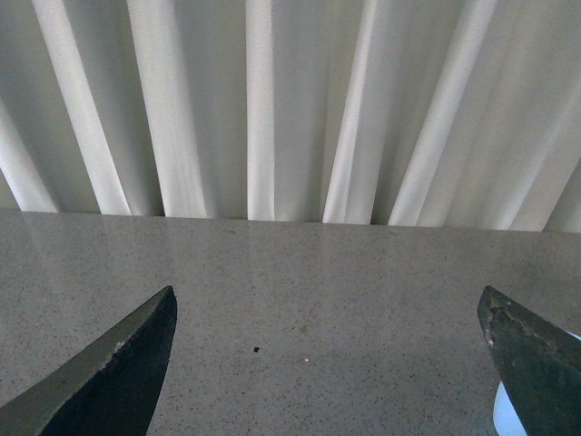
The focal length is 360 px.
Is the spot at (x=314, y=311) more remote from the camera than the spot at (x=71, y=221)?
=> No
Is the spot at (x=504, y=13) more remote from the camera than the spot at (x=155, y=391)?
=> Yes
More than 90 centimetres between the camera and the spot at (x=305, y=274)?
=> No
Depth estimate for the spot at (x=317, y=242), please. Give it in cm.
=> Roughly 60.2 centimetres.
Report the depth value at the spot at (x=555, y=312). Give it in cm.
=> Roughly 48.1 centimetres from the viewpoint.
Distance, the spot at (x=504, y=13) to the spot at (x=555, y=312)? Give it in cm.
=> Around 39.8 centimetres.
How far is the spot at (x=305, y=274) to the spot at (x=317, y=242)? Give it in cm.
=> ~8.7 centimetres
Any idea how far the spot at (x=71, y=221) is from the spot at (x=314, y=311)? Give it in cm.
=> Estimated: 46.5 centimetres.
